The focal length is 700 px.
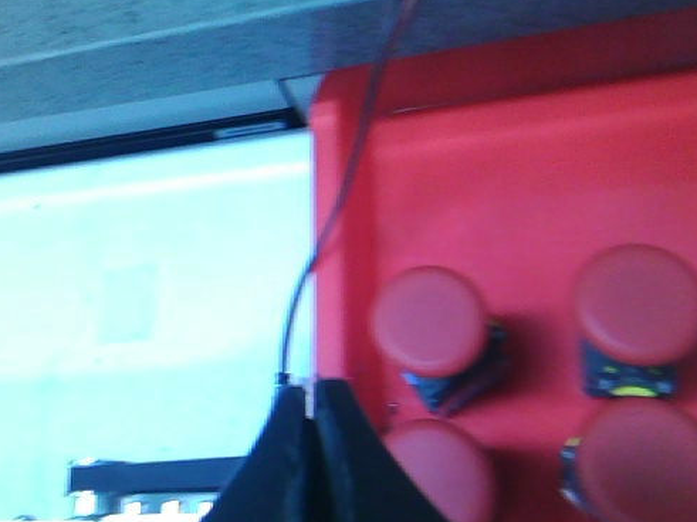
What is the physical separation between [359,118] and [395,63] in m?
0.031

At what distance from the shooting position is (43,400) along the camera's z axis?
34.0 cm

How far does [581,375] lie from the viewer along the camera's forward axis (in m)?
0.280

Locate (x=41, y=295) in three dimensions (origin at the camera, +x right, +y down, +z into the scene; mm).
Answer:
(-163, 19, 365)

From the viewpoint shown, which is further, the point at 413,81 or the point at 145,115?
the point at 145,115

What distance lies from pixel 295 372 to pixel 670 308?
0.158 metres

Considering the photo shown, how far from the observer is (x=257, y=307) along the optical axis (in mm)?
335

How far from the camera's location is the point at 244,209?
1.170 feet

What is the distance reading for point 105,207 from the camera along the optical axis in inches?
14.85

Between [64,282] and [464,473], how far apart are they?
0.246 meters

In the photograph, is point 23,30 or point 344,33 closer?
point 344,33

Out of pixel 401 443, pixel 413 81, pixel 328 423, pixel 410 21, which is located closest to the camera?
pixel 328 423

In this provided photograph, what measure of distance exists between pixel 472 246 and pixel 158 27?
16.5cm

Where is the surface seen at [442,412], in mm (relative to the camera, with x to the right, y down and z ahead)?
(37, 59, 278)

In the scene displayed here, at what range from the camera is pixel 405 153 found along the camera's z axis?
1.126 feet

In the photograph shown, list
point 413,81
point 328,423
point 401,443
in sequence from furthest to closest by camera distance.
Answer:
point 413,81
point 401,443
point 328,423

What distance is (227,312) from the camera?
1.105 feet

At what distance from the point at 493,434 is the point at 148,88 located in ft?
0.696

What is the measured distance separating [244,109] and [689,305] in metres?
0.235

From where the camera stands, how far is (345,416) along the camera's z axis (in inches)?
3.94

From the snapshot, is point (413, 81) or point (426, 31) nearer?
point (426, 31)

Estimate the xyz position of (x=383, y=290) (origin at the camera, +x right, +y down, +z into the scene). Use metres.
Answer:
(0.012, 0.010, 0.238)

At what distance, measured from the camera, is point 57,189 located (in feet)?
1.278
